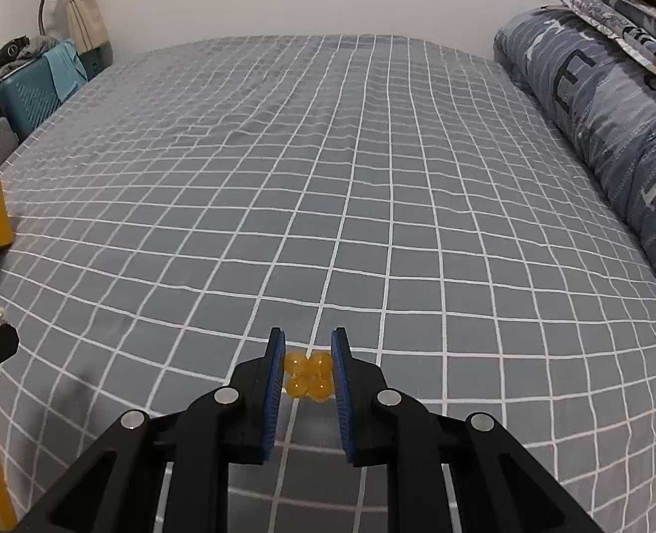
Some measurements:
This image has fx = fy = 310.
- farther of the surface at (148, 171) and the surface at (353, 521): the surface at (148, 171)
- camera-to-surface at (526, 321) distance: 0.226 m
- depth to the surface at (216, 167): 0.374 m
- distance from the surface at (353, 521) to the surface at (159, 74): 1.006 m
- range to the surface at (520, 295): 0.245 m
